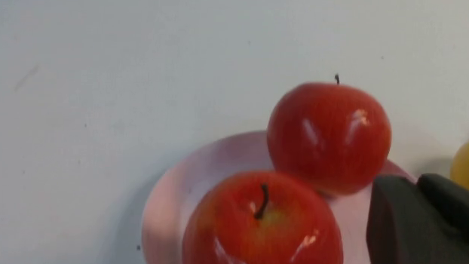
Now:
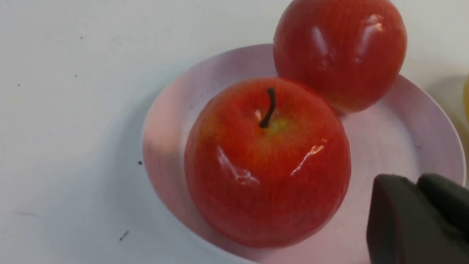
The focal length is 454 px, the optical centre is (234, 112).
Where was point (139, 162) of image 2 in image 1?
[138, 247]
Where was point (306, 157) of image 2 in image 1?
[299, 248]
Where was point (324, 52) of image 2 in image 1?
[315, 143]
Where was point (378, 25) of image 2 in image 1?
[363, 119]
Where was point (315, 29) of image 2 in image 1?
[305, 123]
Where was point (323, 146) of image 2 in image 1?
[315, 237]
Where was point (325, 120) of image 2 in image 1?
[316, 211]
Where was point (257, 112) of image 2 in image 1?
[252, 204]
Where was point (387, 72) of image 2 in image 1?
[374, 161]
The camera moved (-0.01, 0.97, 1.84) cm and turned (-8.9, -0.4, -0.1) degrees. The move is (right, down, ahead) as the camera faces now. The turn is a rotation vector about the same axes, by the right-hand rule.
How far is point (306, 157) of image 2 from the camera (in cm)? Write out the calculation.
Same point in image 1: (299, 248)
Lens distortion: small
With the camera's turn undone = (299, 248) rotated by (8.9, 0.4, 0.1) degrees = (300, 174)
Parallax in y = 174 - 157 = 17 px
Pixels from centre = 174 - 112 = 62 px
Depth = (focal length * move down - pixels from centre * move ahead) / parallax = (454 * 0.97 - 62 * 1.84) / 17 = (440.38 - 114.08) / 17 = 326.3 / 17 = 19.2 cm
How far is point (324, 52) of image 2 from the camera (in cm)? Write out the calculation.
Same point in image 1: (315, 143)
Lens distortion: small
With the camera's turn undone = (315, 143) rotated by (8.9, 0.4, 0.1) degrees = (318, 72)
Parallax in y = 72 - 52 = 20 px
Pixels from centre = 72 - 112 = -40 px
Depth = (focal length * move down - pixels from centre * move ahead) / parallax = (454 * 0.97 - (-40) * 1.84) / 20 = (440.38 - (-73.6)) / 20 = 513.98 / 20 = 25.7 cm
